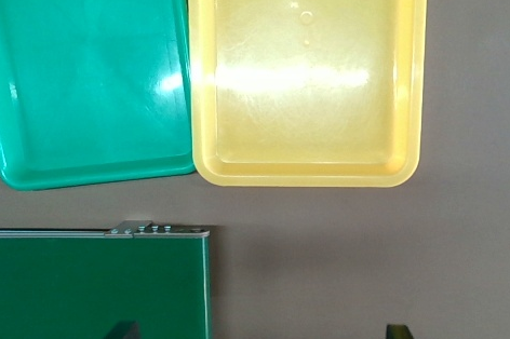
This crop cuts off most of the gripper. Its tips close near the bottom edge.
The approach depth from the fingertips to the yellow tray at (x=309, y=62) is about 35.6 centimeters.
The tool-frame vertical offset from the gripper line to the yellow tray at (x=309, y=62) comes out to 16.3 centimeters up.
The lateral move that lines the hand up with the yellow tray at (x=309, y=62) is 3.2 centimeters right.
